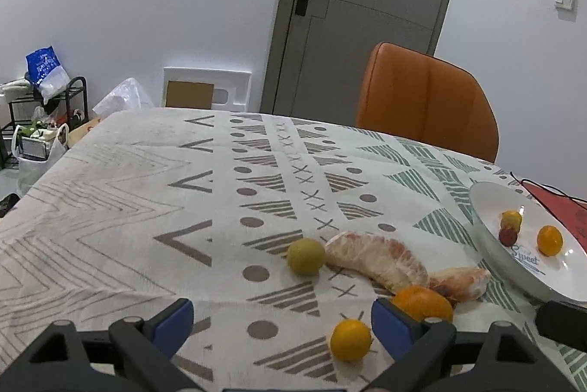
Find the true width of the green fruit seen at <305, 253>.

2.7 centimetres

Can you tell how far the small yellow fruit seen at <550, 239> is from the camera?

29.6 centimetres

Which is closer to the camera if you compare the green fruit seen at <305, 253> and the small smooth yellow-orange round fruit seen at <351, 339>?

The small smooth yellow-orange round fruit

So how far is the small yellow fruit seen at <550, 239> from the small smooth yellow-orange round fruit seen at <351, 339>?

32.1 centimetres

